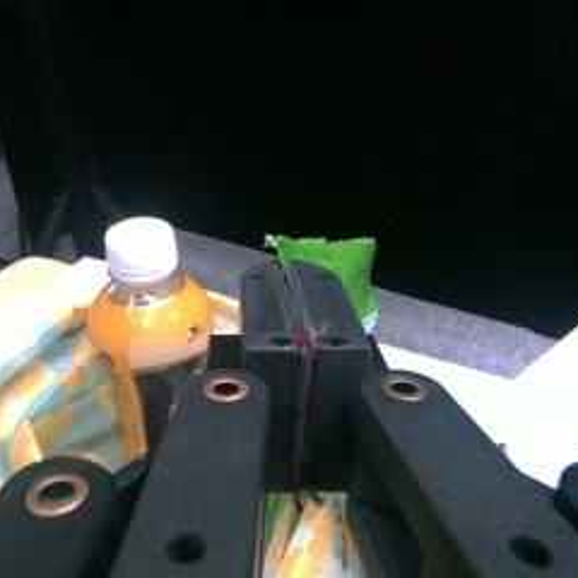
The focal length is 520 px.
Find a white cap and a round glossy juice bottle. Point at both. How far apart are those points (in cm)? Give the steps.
White cap: at (140, 254), depth: about 22.3 cm
Round glossy juice bottle: at (152, 316), depth: about 23.2 cm
Gap across the image: about 2.7 cm
Depth gap = 23.2 - 22.3 = 0.9 cm
Total distance = sqrt(gap across the image^2 + depth gap^2) = sqrt(2.7^2 + 0.9^2) = 2.8 cm
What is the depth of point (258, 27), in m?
1.101
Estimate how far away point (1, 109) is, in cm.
127.7
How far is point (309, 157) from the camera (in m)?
1.198
